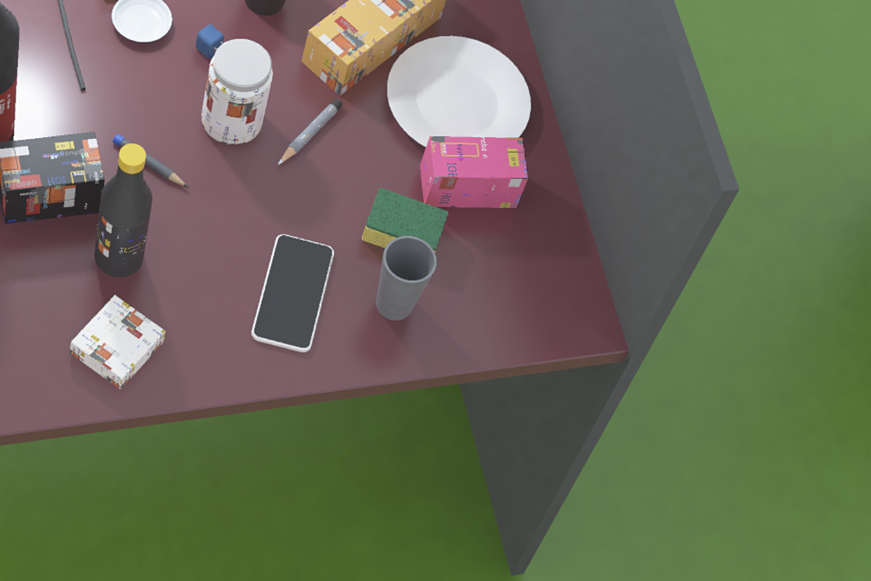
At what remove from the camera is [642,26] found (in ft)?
8.992

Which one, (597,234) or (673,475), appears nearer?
(597,234)

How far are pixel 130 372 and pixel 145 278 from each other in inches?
5.66

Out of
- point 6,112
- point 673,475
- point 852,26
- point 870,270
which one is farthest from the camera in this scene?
point 852,26

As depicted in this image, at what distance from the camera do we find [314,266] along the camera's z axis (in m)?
2.881

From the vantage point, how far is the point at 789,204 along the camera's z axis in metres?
3.953

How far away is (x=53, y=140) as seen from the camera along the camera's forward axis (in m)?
2.819

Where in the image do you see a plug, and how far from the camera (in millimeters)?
(209, 41), 2986 millimeters

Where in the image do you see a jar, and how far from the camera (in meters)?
[237,92], 2.856 meters

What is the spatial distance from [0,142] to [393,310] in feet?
1.698

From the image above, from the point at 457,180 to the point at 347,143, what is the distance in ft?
0.550

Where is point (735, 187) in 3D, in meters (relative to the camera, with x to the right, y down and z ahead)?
(0.333, -0.114, 2.576)

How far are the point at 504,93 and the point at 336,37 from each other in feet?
0.795

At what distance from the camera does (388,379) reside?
283.2cm

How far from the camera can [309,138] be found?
9.752 ft

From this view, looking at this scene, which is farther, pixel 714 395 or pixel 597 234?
pixel 714 395

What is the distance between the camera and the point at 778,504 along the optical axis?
12.015 feet

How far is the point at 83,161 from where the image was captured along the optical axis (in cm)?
281.2

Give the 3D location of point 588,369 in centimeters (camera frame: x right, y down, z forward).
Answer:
(20.2, 10.4, 306.9)
